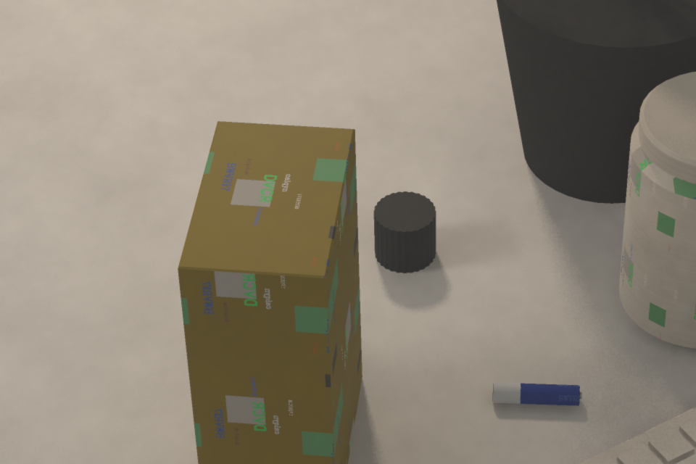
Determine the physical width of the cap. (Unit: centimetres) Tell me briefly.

It's about 3.3 cm across.

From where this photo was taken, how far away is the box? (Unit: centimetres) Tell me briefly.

It's roughly 94.2 cm from the lens.

